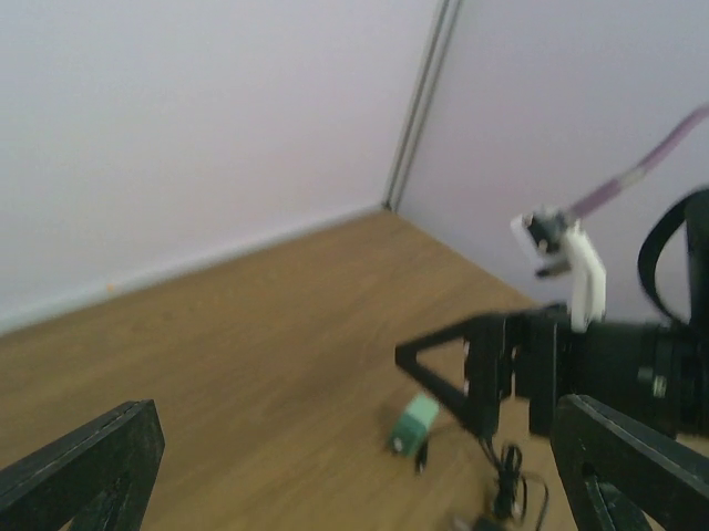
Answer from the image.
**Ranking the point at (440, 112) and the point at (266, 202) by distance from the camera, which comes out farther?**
point at (440, 112)

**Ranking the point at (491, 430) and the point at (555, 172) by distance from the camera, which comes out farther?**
point at (555, 172)

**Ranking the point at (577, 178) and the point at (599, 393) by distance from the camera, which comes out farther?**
point at (577, 178)

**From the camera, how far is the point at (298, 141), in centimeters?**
61.7

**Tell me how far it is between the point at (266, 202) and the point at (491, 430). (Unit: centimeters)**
49.2

